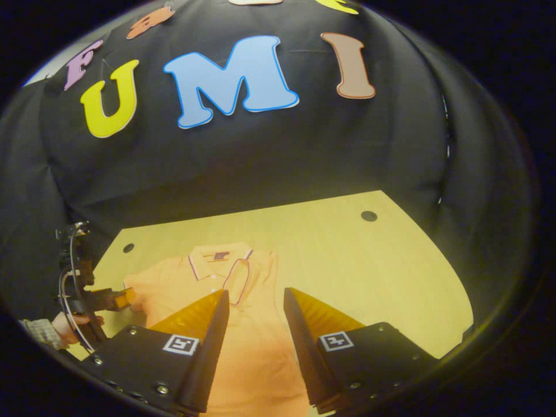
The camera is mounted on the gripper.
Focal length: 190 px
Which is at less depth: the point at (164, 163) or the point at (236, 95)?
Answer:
the point at (236, 95)
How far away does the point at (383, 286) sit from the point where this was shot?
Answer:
about 33.1 cm
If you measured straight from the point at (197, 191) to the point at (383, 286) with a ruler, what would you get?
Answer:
about 63.9 cm
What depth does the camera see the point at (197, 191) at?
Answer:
about 60.4 cm
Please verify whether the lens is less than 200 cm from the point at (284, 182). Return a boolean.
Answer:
true
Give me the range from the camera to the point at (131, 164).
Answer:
about 49.1 cm
